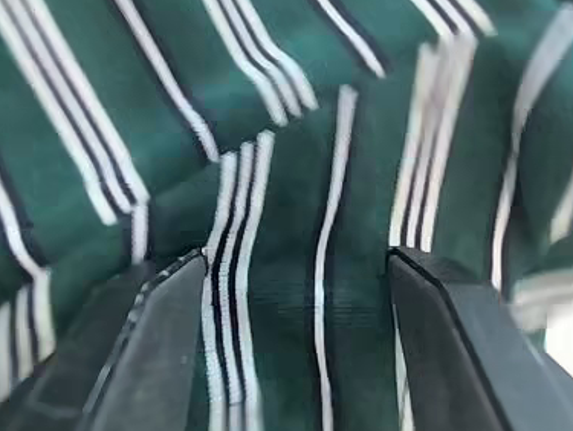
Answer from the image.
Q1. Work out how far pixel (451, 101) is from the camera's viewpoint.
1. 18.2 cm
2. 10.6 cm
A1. 2. 10.6 cm

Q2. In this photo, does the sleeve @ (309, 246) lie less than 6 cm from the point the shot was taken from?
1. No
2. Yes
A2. 1. No

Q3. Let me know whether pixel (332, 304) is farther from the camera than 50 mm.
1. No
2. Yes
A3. 2. Yes

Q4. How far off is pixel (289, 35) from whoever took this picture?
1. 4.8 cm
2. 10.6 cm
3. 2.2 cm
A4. 2. 10.6 cm

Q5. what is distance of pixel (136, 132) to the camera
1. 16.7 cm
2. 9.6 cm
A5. 2. 9.6 cm

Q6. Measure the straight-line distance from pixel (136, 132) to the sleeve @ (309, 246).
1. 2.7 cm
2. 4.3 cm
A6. 2. 4.3 cm

